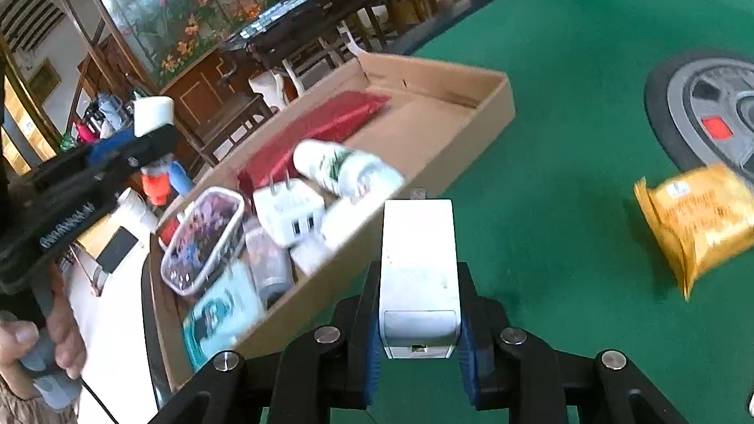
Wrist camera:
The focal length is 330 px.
How should the box seen at (474, 124) be displaced, using the camera's left/right, up/down and forward/back directions, so that it sits where the white power adapter seen at (418, 276) is?

left: 3.7cm, down: 6.5cm, back: 11.0cm

Quick one: the white power adapter seen at (418, 276) wider than 5cm? Write 1 for yes and 0 for no.

0

